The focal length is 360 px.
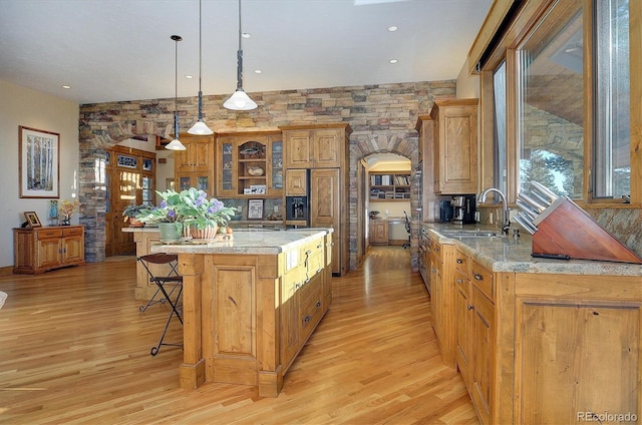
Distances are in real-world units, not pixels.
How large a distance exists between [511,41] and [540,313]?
265 cm

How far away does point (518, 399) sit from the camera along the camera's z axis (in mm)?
1429

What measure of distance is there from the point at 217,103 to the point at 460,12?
4.63 m

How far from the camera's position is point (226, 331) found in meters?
2.23

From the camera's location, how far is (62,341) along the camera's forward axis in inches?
119

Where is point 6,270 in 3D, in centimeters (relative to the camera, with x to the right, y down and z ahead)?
(-533, 98, 604)

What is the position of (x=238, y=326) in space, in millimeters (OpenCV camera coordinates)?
(-514, 707, 2215)

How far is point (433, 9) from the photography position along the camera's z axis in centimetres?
384

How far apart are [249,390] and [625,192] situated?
2.27m

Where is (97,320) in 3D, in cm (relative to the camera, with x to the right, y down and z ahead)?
(-224, 108, 357)

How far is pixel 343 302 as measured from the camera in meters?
4.22

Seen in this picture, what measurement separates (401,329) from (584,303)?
6.78ft

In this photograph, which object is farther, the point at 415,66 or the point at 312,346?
the point at 415,66

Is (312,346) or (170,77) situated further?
(170,77)

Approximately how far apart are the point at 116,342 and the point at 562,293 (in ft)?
10.5

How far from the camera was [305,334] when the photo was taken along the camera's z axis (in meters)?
2.80

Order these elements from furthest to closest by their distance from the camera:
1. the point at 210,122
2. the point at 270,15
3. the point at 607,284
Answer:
the point at 210,122 → the point at 270,15 → the point at 607,284

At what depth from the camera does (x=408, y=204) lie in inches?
424

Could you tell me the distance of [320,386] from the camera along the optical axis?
88.0 inches

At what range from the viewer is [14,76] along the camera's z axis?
583 centimetres

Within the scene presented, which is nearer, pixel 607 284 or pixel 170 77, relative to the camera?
pixel 607 284

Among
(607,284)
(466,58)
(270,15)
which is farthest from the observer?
(466,58)

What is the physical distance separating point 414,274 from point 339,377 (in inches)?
151
